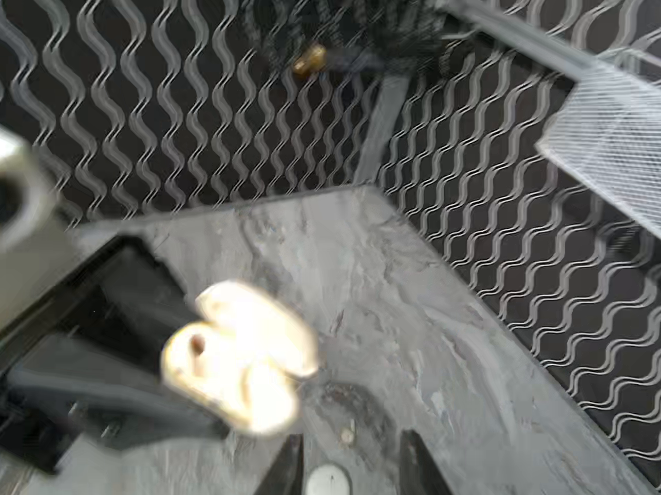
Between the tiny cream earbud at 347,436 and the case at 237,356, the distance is 36 cm.
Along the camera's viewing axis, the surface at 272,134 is 70 cm out.
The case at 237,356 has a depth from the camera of 14 cm.
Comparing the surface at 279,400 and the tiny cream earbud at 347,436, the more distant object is the tiny cream earbud at 347,436.
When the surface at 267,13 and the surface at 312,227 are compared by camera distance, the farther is the surface at 312,227.
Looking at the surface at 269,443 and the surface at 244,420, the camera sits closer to the surface at 244,420.
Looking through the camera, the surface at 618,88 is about 37 cm away.
